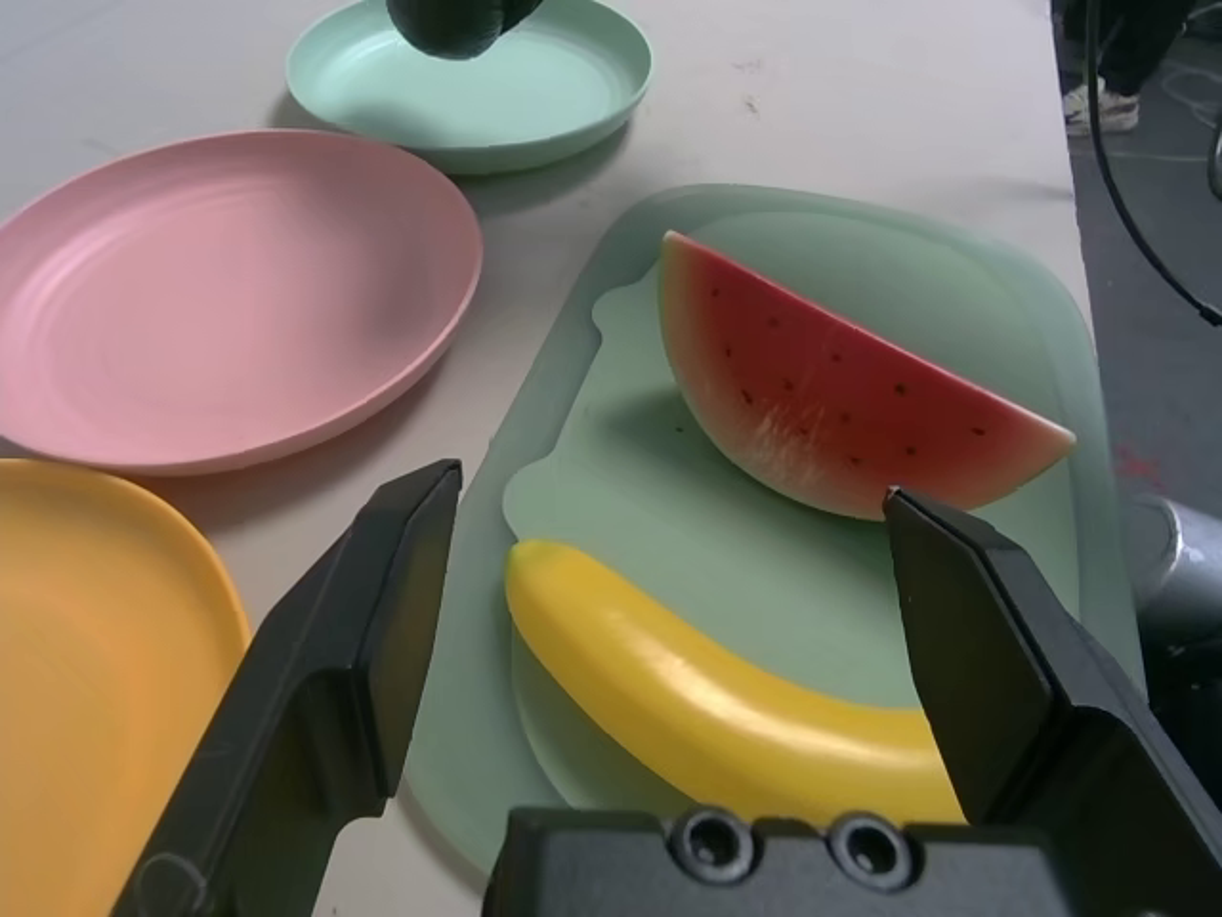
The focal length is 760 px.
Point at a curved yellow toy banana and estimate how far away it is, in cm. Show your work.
Pixel: (739, 736)
Endpoints: (685, 792), (747, 663)
Size in pixels = √((747 - 685)² + (792 - 663)²) = 143 px
Real size ≈ 3.3 cm
Distance = focal length · real size / size in pixels = 760 · 3.3 / 143 = 17.5 cm
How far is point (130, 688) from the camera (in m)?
0.201
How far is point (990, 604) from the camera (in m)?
0.093
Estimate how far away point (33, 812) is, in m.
0.186
